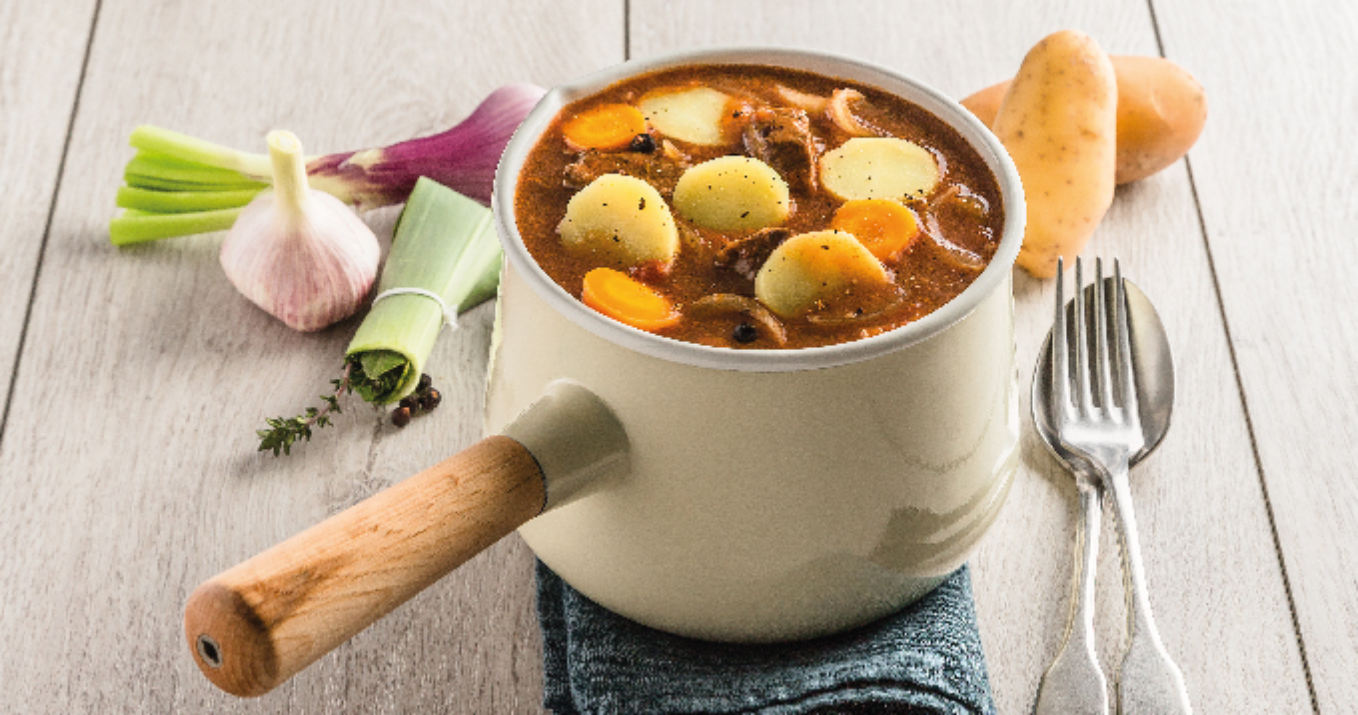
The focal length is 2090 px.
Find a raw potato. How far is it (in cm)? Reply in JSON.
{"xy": [1061, 144], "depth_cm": 79.2}
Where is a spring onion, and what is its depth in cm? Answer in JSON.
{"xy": [342, 176], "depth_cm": 82.9}
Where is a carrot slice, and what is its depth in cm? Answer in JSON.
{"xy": [628, 300], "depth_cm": 59.7}
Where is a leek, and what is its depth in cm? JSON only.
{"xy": [408, 320], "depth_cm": 75.9}
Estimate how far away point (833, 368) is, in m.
0.566
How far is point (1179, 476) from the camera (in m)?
0.732
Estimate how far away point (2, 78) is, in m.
0.888
